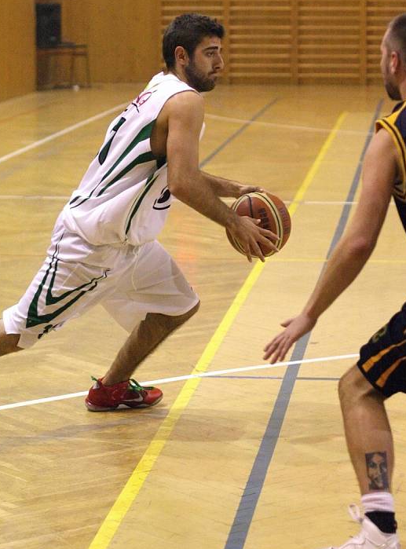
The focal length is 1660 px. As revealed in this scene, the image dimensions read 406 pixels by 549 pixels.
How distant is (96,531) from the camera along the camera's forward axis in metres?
5.21

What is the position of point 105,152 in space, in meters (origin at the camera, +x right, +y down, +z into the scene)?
(-0.38, -0.47, 6.43)

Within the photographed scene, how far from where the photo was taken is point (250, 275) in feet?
35.3

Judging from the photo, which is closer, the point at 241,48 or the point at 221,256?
the point at 221,256

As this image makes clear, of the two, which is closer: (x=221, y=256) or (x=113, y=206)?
(x=113, y=206)

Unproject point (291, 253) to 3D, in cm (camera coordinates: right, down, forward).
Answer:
(62, -15, 1167)

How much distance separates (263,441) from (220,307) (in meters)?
3.08

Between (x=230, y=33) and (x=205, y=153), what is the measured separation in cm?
1354

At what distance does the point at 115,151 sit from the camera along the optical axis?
6337 mm

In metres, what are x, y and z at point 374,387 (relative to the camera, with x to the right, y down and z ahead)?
(0.48, 0.31, 4.59)

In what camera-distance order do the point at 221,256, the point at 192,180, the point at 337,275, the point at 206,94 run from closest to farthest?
the point at 337,275, the point at 192,180, the point at 221,256, the point at 206,94

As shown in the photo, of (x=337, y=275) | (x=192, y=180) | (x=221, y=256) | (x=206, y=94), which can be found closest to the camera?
(x=337, y=275)

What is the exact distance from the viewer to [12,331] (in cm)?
625

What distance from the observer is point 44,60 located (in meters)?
31.4

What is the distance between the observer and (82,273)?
20.9 ft

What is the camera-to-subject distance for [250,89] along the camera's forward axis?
30.7 metres

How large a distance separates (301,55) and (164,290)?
25.5m

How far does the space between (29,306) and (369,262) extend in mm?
5217

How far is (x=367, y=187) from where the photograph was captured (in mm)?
4332

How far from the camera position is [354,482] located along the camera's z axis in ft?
19.0

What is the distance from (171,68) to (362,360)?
7.19 feet

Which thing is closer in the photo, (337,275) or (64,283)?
(337,275)

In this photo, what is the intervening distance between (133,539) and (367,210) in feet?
4.59
